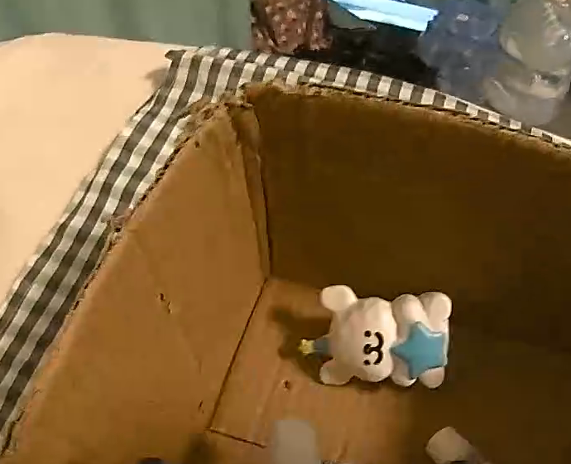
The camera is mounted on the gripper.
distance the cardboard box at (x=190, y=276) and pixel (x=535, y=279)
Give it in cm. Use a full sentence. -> Pixel (x=535, y=279) lies at a distance from the cardboard box at (x=190, y=276) of about 16.2 cm.
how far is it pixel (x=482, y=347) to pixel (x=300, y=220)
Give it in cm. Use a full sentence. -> Pixel (x=482, y=347) and pixel (x=300, y=220) sit about 12.9 cm from each other.
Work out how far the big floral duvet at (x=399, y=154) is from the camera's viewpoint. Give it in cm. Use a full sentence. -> I'd need a view that shows the big floral duvet, and this one doesn't.
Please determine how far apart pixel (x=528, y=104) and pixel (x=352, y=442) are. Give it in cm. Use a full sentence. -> The distance separating pixel (x=528, y=104) and pixel (x=352, y=442) is roughly 140.5 cm.
